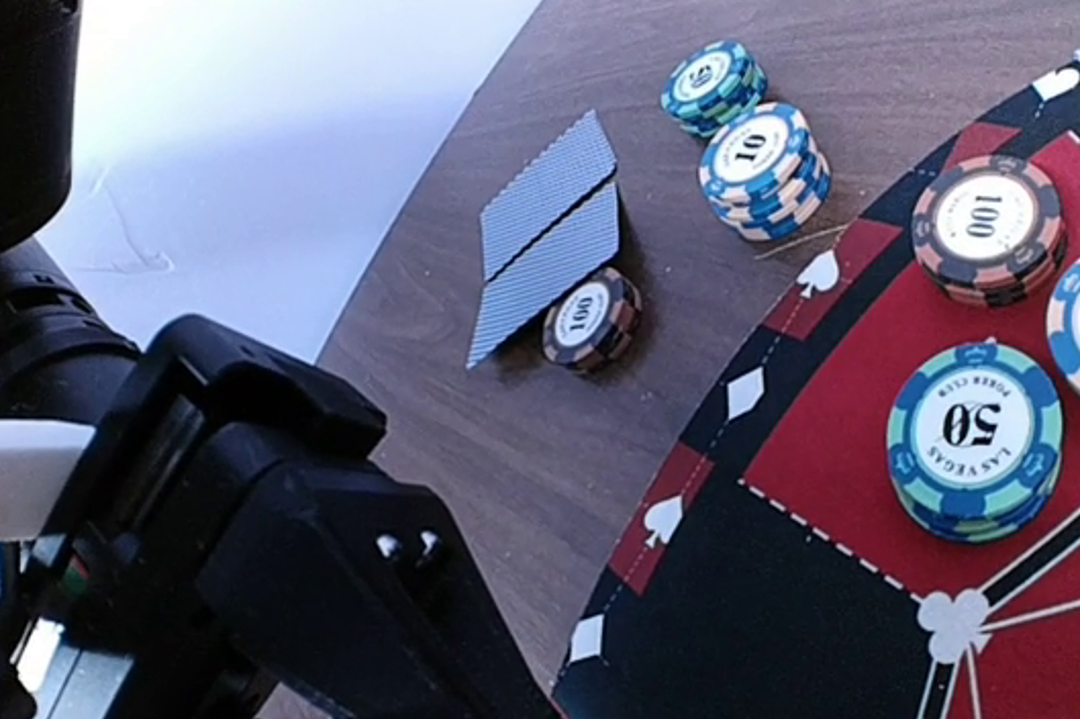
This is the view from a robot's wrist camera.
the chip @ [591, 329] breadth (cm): 3.9
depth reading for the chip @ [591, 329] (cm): 23.8
